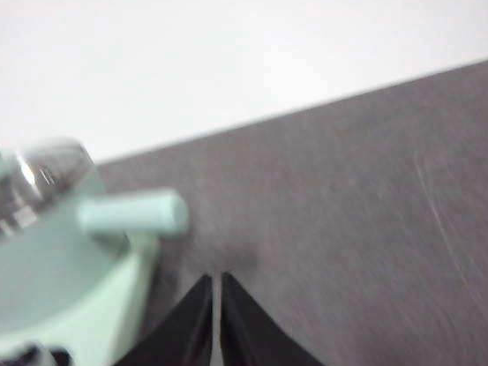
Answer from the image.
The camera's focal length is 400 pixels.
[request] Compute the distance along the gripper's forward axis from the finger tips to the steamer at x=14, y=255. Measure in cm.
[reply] 14.7 centimeters
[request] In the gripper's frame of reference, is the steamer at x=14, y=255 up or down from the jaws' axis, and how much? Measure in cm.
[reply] down by 7.4 centimeters
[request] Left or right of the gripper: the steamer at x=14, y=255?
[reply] left
